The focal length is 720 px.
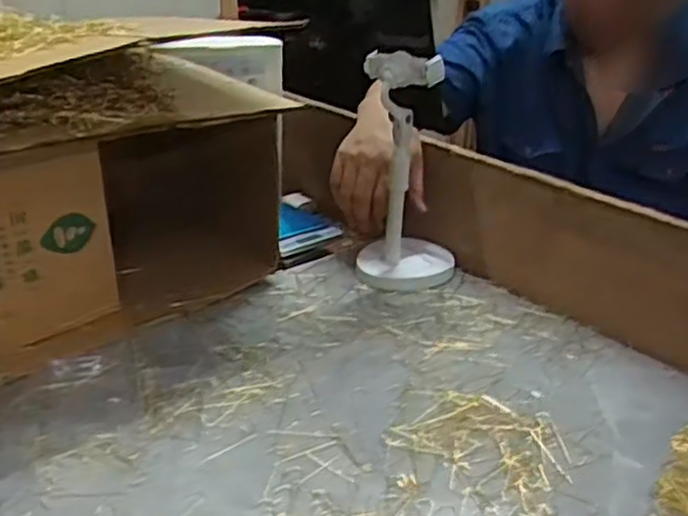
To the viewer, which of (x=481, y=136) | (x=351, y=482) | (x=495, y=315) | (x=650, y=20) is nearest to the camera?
(x=351, y=482)

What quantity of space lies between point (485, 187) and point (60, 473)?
1.878 ft

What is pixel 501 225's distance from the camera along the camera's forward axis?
0.914m

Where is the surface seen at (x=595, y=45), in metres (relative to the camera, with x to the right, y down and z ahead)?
(0.432, -0.365, 1.238)

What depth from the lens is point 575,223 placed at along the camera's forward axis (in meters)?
0.824

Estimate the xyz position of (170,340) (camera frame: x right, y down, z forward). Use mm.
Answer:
(-178, 85, 742)

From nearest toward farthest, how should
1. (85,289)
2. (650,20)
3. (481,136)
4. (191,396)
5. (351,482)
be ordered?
(351,482) < (191,396) < (85,289) < (650,20) < (481,136)

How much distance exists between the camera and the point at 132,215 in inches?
42.47

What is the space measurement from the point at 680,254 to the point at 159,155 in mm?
726

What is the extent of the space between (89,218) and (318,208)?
51.5cm

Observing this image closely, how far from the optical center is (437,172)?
36.71 inches

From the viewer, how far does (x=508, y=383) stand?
694mm

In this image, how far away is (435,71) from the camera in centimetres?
76.7

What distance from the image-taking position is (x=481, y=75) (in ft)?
4.131

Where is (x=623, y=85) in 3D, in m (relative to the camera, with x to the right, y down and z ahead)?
(0.502, -0.310, 1.299)

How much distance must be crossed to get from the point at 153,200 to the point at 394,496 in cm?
67.3

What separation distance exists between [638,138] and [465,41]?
0.403 metres

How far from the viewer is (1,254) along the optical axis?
67.4cm

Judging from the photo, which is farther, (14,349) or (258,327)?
(258,327)

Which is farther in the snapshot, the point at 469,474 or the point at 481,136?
the point at 481,136

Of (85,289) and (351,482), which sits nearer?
(351,482)

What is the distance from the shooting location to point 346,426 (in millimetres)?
625

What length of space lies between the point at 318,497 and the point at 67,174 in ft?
1.282
